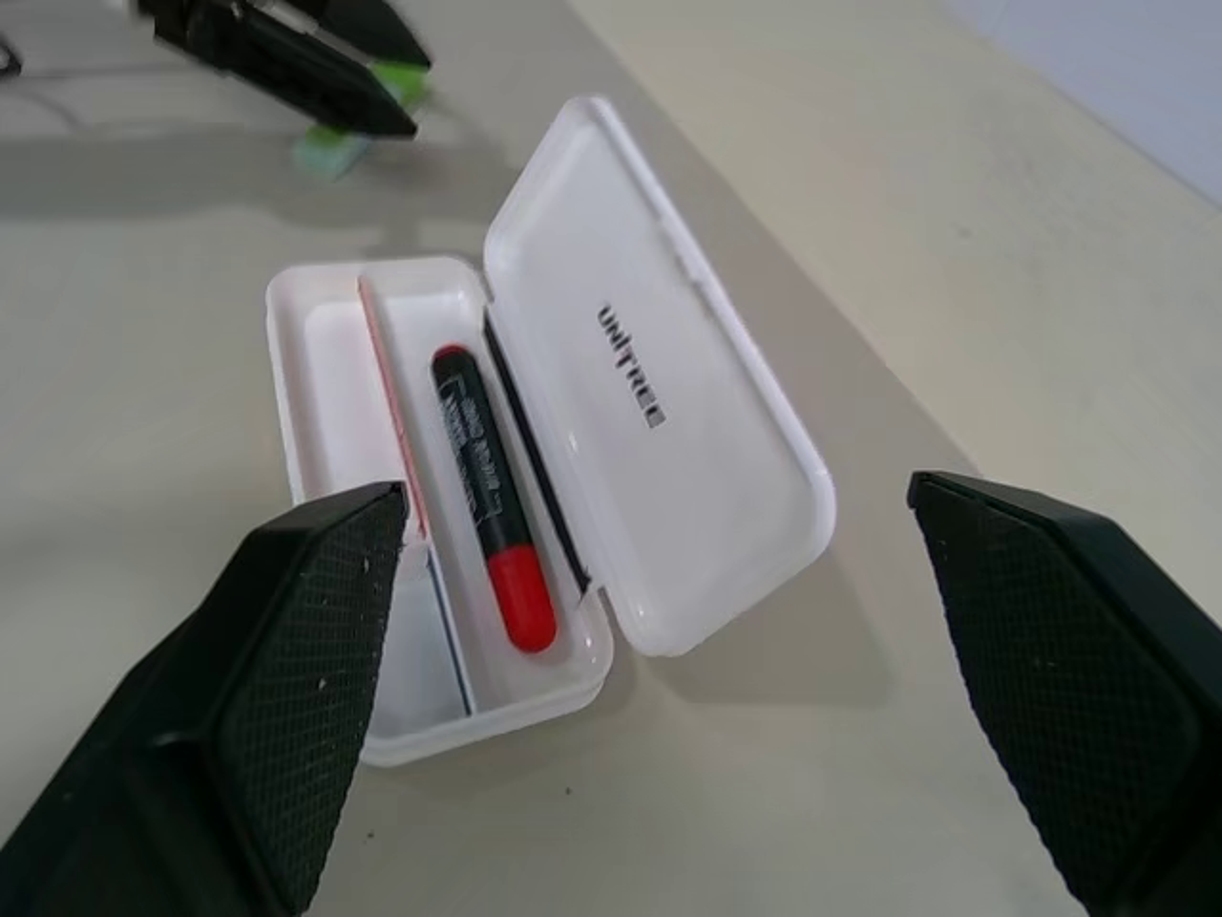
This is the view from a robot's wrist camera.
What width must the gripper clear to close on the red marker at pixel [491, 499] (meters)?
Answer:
0.017 meters.
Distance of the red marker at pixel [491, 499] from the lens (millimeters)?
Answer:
251 millimeters.
